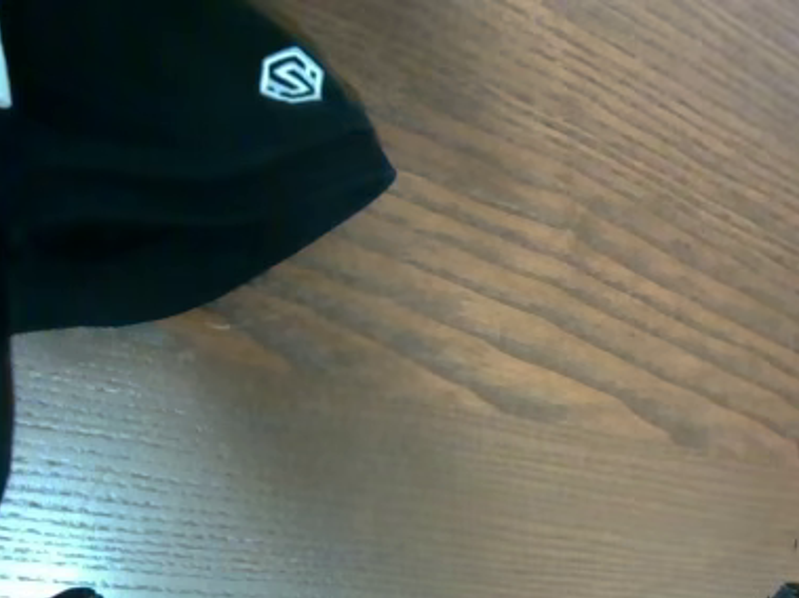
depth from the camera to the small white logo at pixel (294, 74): 19.3 cm
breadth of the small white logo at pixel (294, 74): 1.7 cm
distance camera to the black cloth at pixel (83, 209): 16.9 cm
